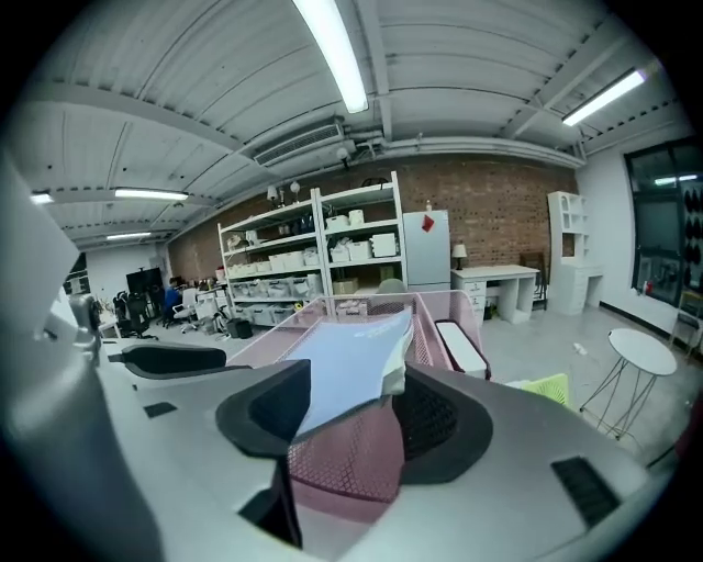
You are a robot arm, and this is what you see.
Depth comparison of pixel column 257, row 265 and pixel column 475, row 326: the farther is pixel column 257, row 265.
The camera sees pixel column 457, row 169 at a depth of 1.91 meters.
Comparing how far pixel column 346, row 239 and pixel column 409, row 221 are from the camera, the nearer is pixel column 409, row 221.
Pixel column 335, row 183 appears at a camera distance of 2.44 meters.
The scene depth at pixel column 229, row 242 is 2.51 meters.
A straight line from pixel column 457, row 169 to pixel column 475, row 326 would be 2.74 meters long.
